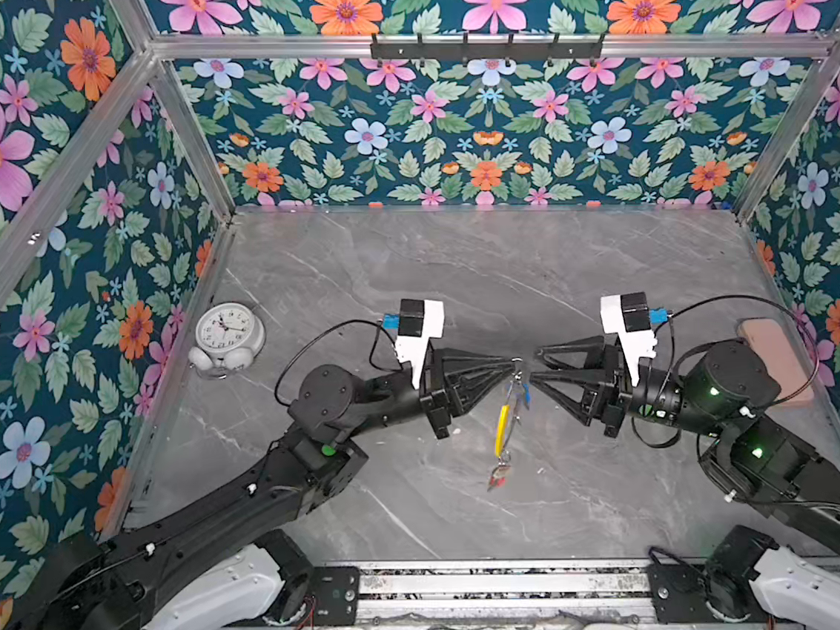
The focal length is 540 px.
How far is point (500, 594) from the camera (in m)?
0.767
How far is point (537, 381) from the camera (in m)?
0.591
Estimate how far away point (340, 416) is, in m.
0.535
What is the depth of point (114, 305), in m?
0.901
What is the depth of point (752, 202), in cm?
122.4
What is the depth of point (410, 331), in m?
0.556
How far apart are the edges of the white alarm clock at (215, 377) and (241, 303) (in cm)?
13.7
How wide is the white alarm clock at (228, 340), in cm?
12.1
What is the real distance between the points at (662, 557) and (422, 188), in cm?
82.8
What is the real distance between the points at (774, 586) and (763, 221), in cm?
81.8
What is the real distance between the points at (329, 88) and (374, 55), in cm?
14.5
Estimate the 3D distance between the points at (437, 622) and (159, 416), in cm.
60.0
